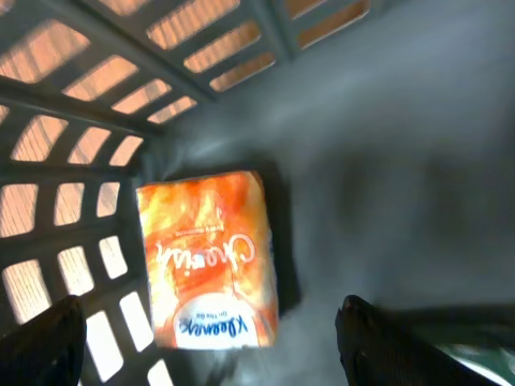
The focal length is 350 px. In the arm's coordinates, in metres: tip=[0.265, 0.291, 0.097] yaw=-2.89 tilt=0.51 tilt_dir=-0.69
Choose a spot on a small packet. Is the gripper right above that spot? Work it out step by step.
Small packet: pixel (202, 213)
Where the gripper would land: (244, 270)
Error right in the image ≈ -0.018 m
Error up in the image ≈ 0.022 m
Image right, in the arm's axes = (cos(yaw), sin(yaw)) = (cos(-2.89), sin(-2.89)) = (-0.969, -0.249)
Image up, in the arm's axes = (-sin(yaw), cos(yaw)) = (0.249, -0.969)
Move = error right × image right + error up × image up = -0.018 × (-0.969, -0.249) + 0.022 × (0.249, -0.969) = (0.023, -0.017) m
Goal = tip + move = (0.265, 0.291) + (0.023, -0.017) = (0.288, 0.274) m
Length of the move = √(0.023² + (-0.017)²) = 0.029 m
Lined up (within 0.02 m)? 0.029 ≥ 0.02, so no
